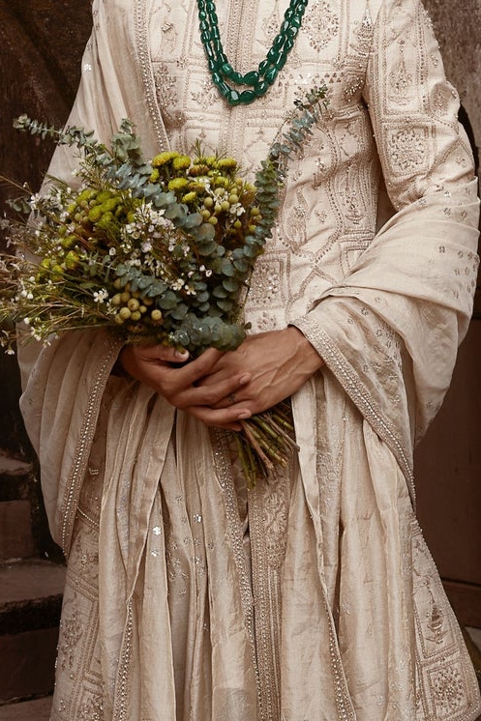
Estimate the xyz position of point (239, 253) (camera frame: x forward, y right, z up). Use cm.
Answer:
(271, 0, 16)

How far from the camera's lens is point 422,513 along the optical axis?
6449mm

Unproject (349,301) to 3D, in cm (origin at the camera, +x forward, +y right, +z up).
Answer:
(287, 17, 9)

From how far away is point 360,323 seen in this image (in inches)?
113

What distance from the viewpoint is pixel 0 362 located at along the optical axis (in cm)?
433

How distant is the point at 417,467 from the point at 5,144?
2.48m

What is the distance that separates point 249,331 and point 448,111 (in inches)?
20.0

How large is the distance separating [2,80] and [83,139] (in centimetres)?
159

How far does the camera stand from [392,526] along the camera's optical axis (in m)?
2.89

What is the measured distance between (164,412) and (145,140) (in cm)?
47

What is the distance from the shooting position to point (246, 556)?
9.58 feet

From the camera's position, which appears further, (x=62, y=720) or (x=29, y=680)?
(x=29, y=680)

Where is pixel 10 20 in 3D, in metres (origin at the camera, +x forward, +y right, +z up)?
(4.40, -0.57, 0.83)

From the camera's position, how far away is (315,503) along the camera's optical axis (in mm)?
2863

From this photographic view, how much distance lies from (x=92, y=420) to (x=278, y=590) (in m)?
0.41

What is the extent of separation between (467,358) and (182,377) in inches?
137

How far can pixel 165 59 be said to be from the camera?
3.02 meters

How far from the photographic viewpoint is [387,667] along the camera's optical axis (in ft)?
9.44

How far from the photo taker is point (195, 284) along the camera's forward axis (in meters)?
2.69

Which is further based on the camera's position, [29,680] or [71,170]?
[29,680]
